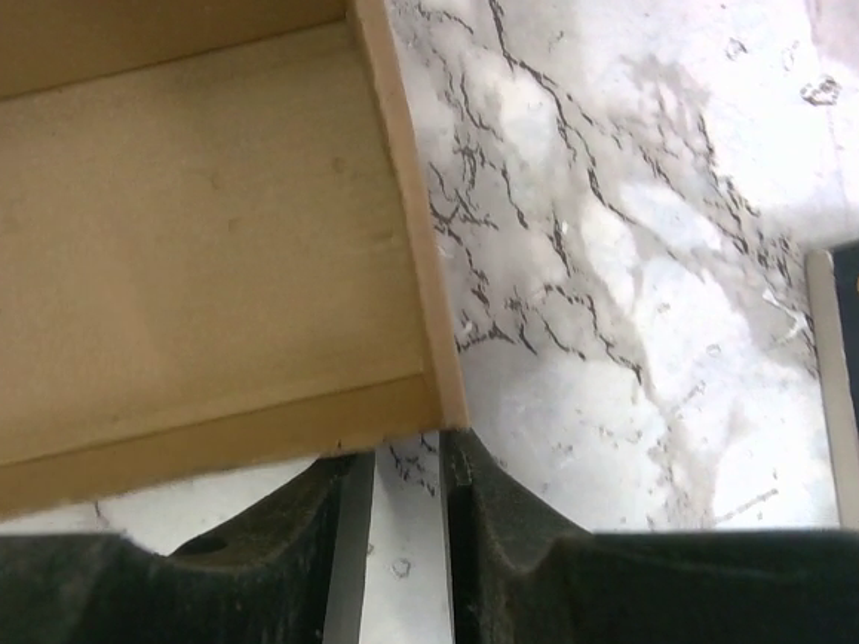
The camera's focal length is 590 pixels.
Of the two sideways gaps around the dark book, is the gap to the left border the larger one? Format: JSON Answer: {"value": "yes"}
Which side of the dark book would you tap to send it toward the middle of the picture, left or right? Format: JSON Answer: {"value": "right"}
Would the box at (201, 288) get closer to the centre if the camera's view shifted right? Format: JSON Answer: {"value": "no"}
